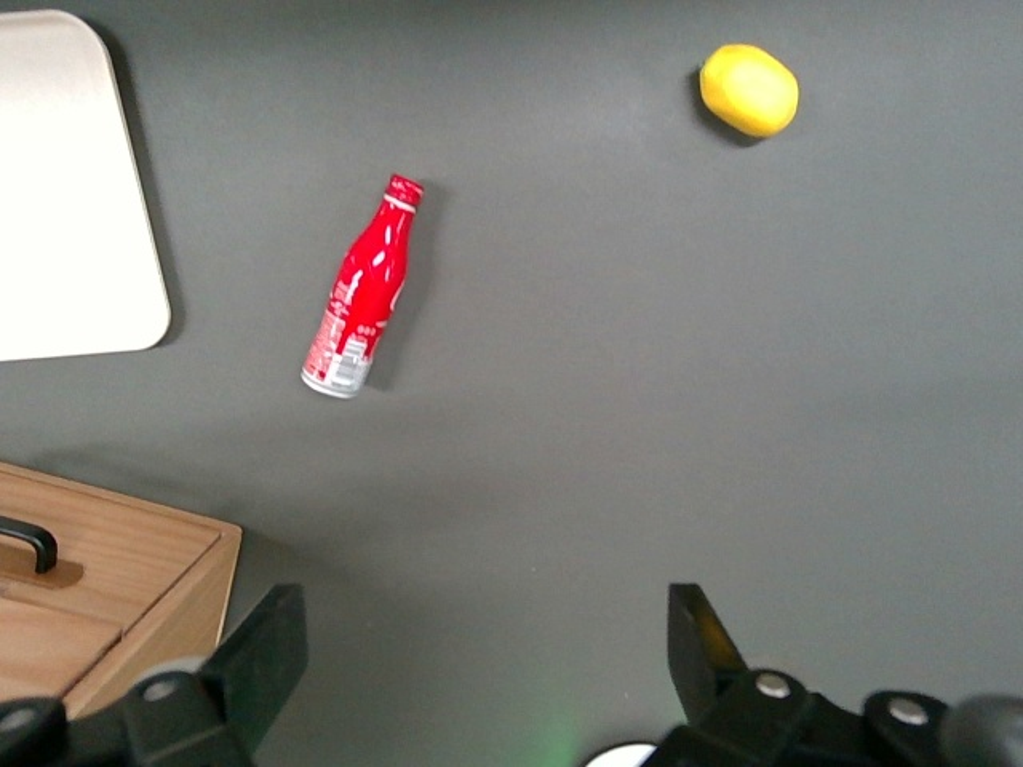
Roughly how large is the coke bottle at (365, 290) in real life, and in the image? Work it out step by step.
Real span ≈ 18.8 cm
Endpoints: (326, 394), (408, 179)
Span in the image = √((408 - 326)² + (394 - 179)²) = 230 px
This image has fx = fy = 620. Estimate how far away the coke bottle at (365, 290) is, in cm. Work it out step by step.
Distance from the camera = focal length · real span / span in the image = 620 · 18.8 / 230 = 50.7 cm
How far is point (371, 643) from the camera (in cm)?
62.5
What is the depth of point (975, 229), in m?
0.520
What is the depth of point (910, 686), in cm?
64.1
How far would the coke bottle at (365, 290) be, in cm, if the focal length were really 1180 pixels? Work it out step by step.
Distance from the camera = focal length · real span / span in the image = 1180 · 18.8 / 230 = 96.5 cm
